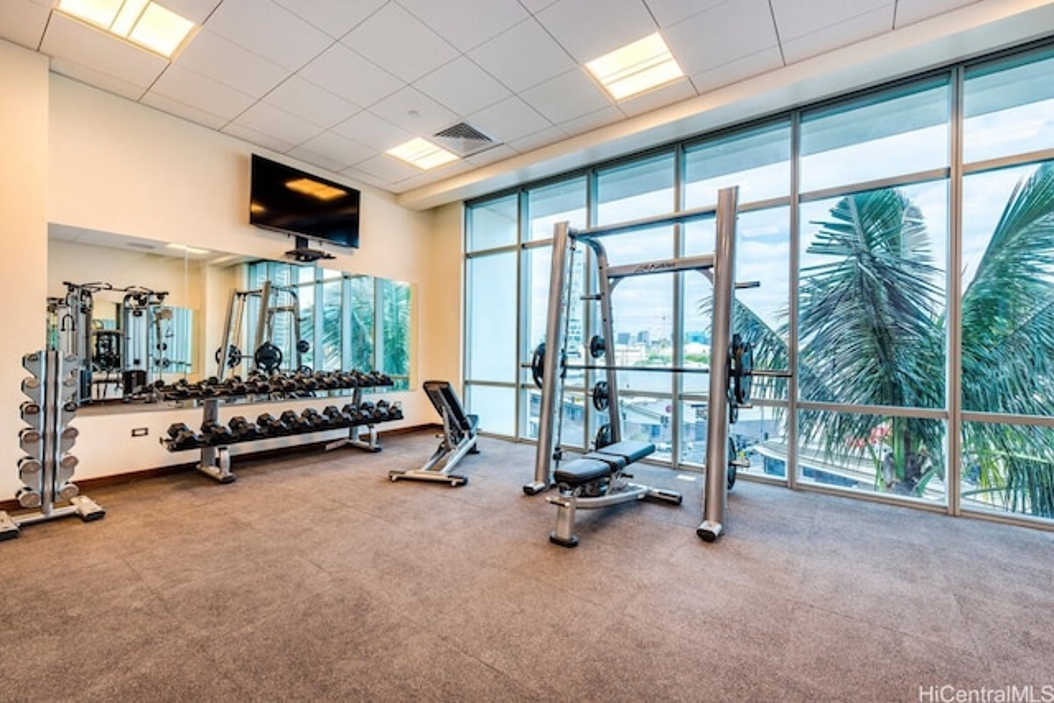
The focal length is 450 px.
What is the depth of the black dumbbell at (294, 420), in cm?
477.3
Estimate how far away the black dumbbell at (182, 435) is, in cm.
400.4
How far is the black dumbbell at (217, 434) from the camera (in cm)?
419.9
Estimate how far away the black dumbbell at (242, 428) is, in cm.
437.9
